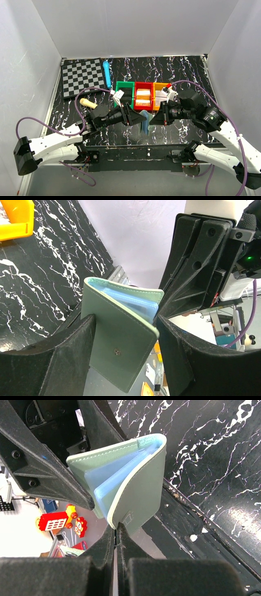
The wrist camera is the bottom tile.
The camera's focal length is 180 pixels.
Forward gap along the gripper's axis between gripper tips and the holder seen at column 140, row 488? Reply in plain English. 19 millimeters from the fingertips.
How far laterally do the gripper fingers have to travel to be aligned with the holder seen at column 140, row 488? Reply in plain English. It's 19 millimeters to the right.
